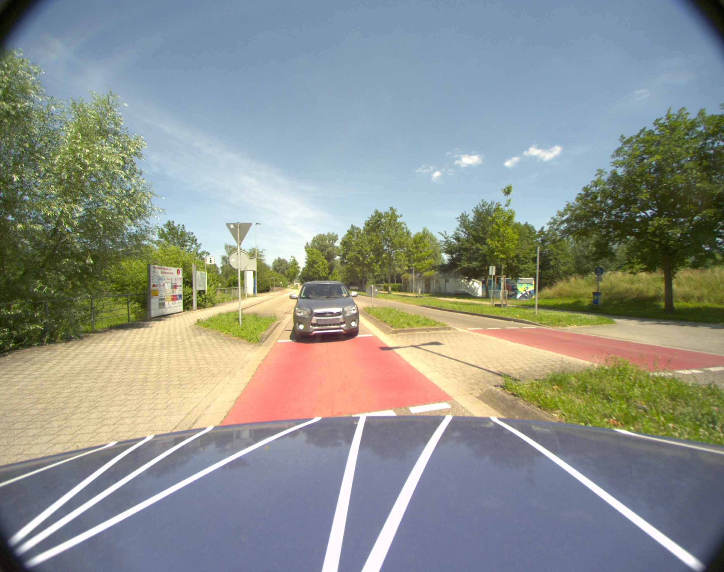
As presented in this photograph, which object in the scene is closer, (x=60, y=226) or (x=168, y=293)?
(x=60, y=226)

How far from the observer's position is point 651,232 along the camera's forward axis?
12150 mm

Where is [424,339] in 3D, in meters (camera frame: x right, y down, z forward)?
(1.72, 1.43, 7.17)

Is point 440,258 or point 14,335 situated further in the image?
point 440,258

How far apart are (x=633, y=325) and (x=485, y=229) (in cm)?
1861

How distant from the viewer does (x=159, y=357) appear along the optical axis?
567cm

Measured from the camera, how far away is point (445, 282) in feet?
122

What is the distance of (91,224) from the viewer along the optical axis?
20.1 feet

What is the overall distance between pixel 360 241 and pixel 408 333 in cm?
3934

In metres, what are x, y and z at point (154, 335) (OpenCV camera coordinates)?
(-6.25, 1.39, 7.61)

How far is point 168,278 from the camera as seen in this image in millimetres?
10992

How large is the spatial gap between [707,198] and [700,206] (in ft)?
6.57

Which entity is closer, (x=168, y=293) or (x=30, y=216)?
(x=30, y=216)

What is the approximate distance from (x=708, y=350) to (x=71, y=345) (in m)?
15.9

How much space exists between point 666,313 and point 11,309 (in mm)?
24887

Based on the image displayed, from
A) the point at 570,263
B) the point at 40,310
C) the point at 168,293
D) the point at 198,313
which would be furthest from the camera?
the point at 570,263

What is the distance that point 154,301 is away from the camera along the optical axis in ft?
32.8

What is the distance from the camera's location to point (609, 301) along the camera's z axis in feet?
58.7

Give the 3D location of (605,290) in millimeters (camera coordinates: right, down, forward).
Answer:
(17790, 130, 18687)

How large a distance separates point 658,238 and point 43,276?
2630cm

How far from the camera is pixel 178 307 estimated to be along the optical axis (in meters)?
11.8

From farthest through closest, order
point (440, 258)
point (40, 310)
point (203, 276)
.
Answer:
point (440, 258) → point (203, 276) → point (40, 310)

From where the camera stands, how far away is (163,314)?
10.6 m
